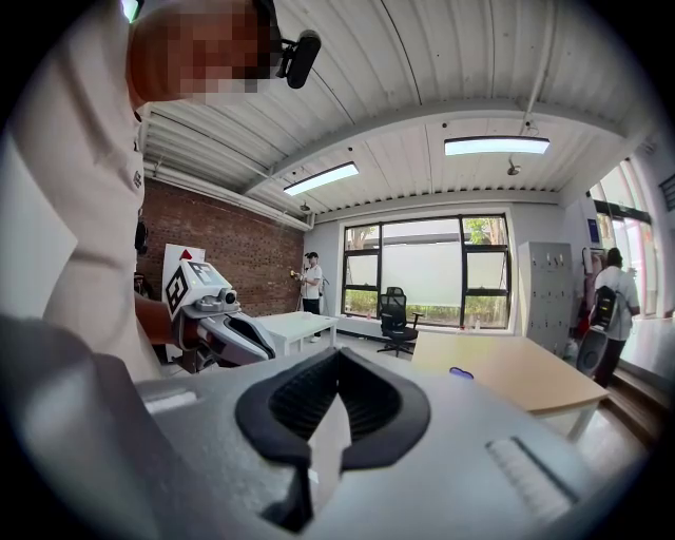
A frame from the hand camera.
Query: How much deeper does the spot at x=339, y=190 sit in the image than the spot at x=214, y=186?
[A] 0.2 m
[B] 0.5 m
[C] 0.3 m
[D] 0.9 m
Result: D
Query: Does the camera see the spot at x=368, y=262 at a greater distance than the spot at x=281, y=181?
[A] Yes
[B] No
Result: A
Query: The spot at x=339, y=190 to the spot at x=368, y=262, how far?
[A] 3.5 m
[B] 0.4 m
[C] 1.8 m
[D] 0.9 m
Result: C
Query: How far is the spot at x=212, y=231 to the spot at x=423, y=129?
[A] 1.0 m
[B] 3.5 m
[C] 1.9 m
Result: B
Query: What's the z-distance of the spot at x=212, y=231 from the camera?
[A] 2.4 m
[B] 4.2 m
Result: A
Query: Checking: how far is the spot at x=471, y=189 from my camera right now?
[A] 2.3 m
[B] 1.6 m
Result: A
